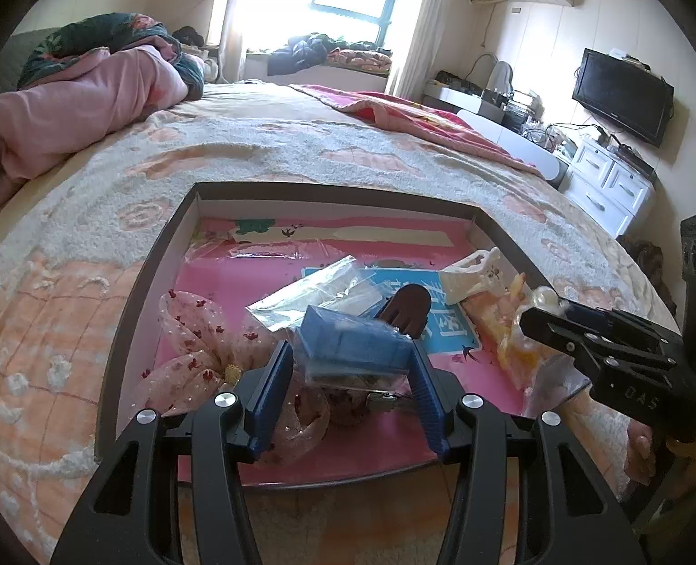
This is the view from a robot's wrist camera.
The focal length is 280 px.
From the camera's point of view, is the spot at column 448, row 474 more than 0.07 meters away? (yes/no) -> yes
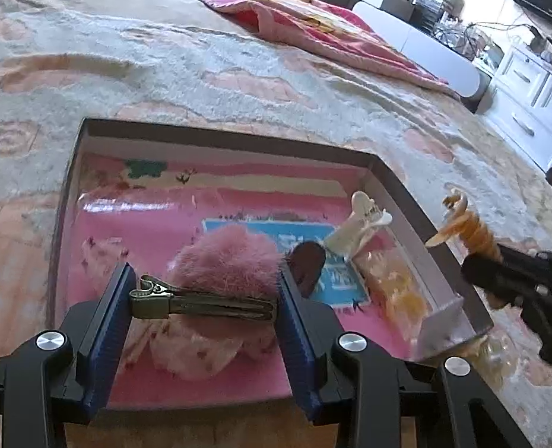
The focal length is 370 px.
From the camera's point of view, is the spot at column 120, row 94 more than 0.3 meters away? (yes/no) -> yes
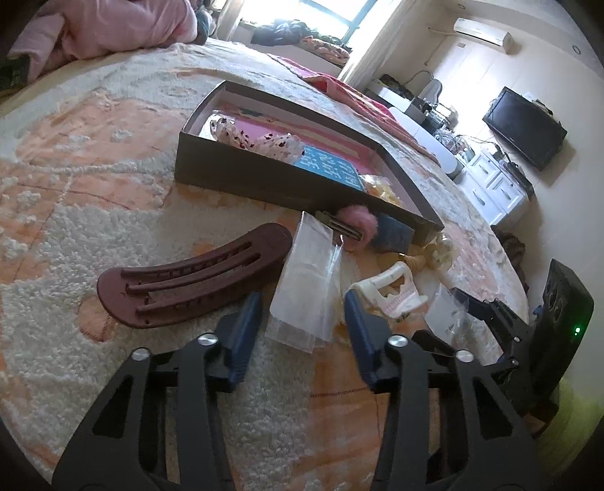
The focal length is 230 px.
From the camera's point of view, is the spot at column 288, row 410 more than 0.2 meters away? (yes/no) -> no
